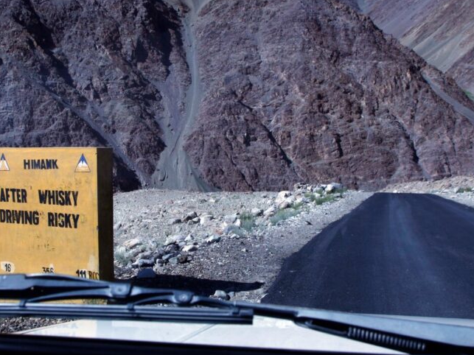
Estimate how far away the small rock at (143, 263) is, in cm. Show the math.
Opposite edges: (131, 263), (154, 263)
True size ≈ 37.2 cm
Apparent size = 154 - 131 = 23 px
Focal length ≈ 580 px
Depth = focal length * true size / apparent size = 580 * 37.2 / 23 = 938.1 cm
